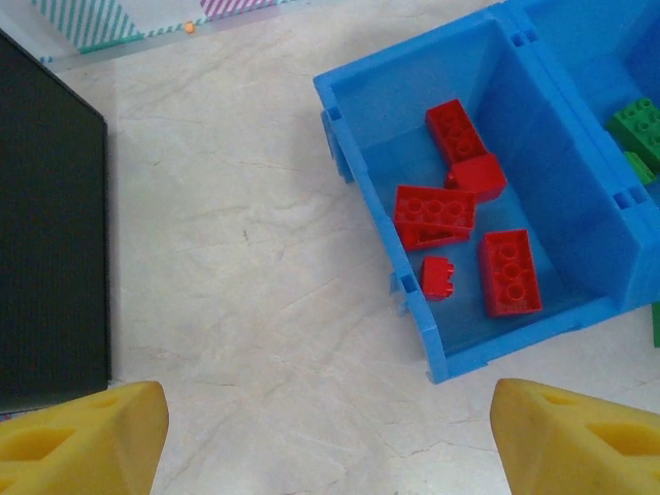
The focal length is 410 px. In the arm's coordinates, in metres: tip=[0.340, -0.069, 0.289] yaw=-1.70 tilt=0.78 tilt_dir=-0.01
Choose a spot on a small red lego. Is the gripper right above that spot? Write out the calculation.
Small red lego: pixel (436, 268)
Where the gripper would land: (364, 386)
Gap right in the picture ≈ 0.064 m
Gap up in the picture ≈ 0.092 m
Picture right, in the arm's axes = (cos(yaw), sin(yaw)) = (cos(-1.70), sin(-1.70)) = (-0.129, -0.992)
Picture up, in the arm's axes = (-sin(yaw), cos(yaw)) = (0.992, -0.129)
Move = gap right * picture right + gap up * picture up = 0.064 * (-0.129, -0.992) + 0.092 * (0.992, -0.129) = (0.083, -0.075) m
New position = tip + move = (0.340, -0.069) + (0.083, -0.075) = (0.423, -0.144) m
Distance to move = sqrt(0.083^2 + (-0.075)^2) = 0.112 m
Lined up (within 0.02 m)? 0.112 >= 0.02, so no
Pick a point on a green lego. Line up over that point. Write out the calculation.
Green lego: pixel (633, 126)
Where the gripper would land: (364, 386)
Gap right in the picture ≈ 0.246 m
Gap up in the picture ≈ 0.215 m
Picture right, in the arm's axes = (cos(yaw), sin(yaw)) = (cos(-1.70), sin(-1.70)) = (-0.129, -0.992)
Picture up, in the arm's axes = (-sin(yaw), cos(yaw)) = (0.992, -0.129)
Move = gap right * picture right + gap up * picture up = 0.246 * (-0.129, -0.992) + 0.215 * (0.992, -0.129) = (0.182, -0.272) m
New position = tip + move = (0.340, -0.069) + (0.182, -0.272) = (0.522, -0.341) m
Distance to move = sqrt(0.182^2 + (-0.272)^2) = 0.327 m
Lined up to begin with (within 0.02 m)? 0.327 >= 0.02, so no
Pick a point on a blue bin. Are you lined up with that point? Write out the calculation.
Blue bin: pixel (505, 59)
Where the gripper would land: (364, 386)
Gap right in the picture ≈ 0.119 m
Gap up in the picture ≈ 0.233 m
Picture right, in the arm's axes = (cos(yaw), sin(yaw)) = (cos(-1.70), sin(-1.70)) = (-0.129, -0.992)
Picture up, in the arm's axes = (-sin(yaw), cos(yaw)) = (0.992, -0.129)
Move = gap right * picture right + gap up * picture up = 0.119 * (-0.129, -0.992) + 0.233 * (0.992, -0.129) = (0.216, -0.148) m
New position = tip + move = (0.340, -0.069) + (0.216, -0.148) = (0.556, -0.217) m
Distance to move = sqrt(0.216^2 + (-0.148)^2) = 0.262 m
Lined up (within 0.02 m)? 0.262 >= 0.02, so no
